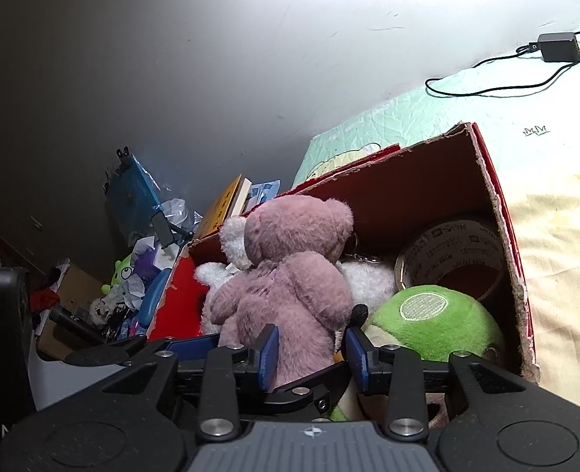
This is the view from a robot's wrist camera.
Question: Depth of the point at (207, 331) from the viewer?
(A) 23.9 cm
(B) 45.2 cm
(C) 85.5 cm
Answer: A

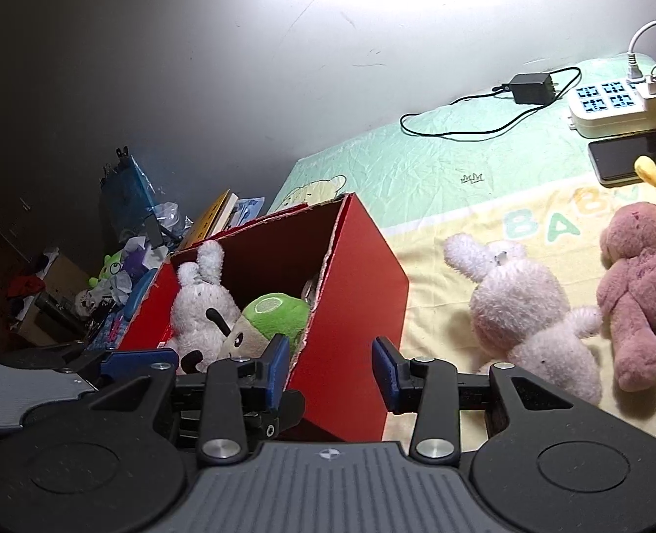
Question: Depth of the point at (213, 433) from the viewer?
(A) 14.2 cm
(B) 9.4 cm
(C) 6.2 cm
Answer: C

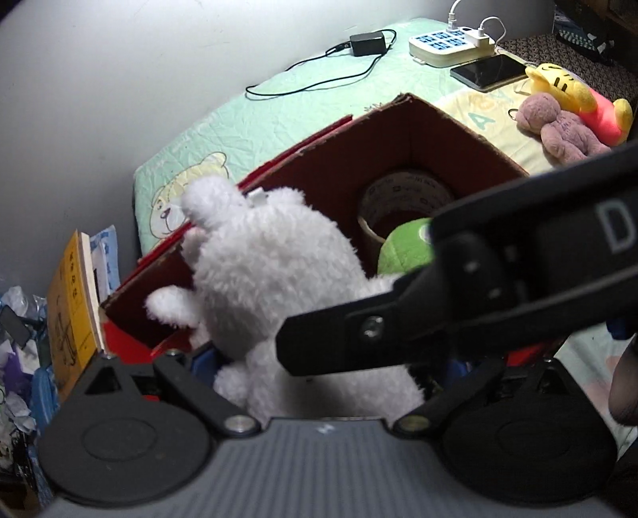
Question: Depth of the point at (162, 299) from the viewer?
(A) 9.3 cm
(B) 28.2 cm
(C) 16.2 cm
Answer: C

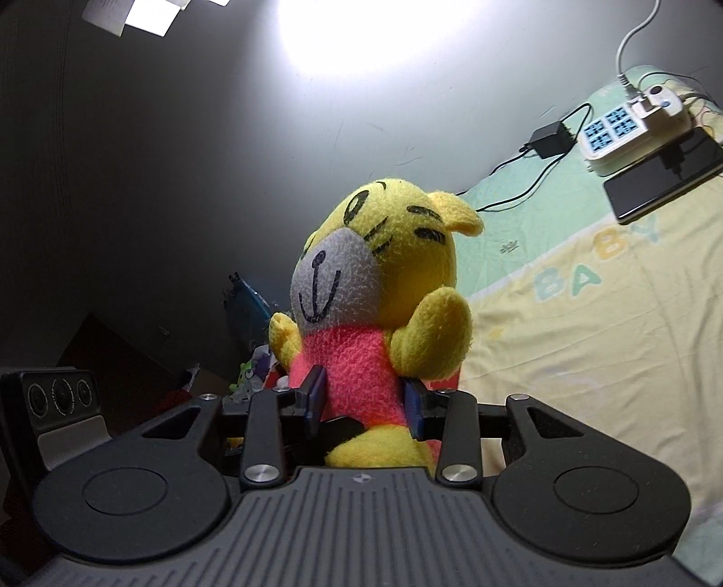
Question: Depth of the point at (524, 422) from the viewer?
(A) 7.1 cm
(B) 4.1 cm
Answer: A

